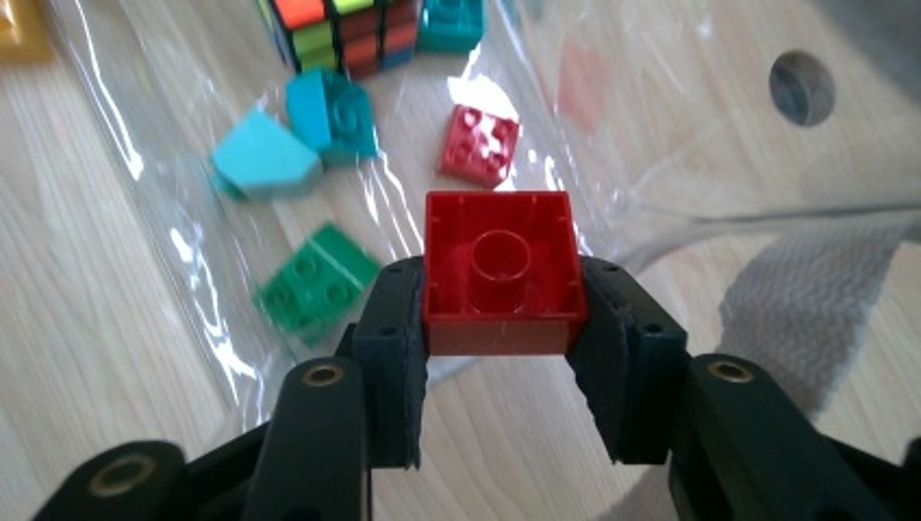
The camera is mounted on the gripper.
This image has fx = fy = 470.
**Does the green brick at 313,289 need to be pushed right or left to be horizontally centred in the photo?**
Right

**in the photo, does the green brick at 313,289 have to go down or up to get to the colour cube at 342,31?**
Up

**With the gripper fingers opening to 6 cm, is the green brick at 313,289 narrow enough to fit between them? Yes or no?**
Yes

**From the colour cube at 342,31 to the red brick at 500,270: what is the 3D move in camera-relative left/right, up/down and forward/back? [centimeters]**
5.3 cm to the right / 8.8 cm down / 7.7 cm back

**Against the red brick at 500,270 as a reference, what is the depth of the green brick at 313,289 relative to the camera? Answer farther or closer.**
Farther

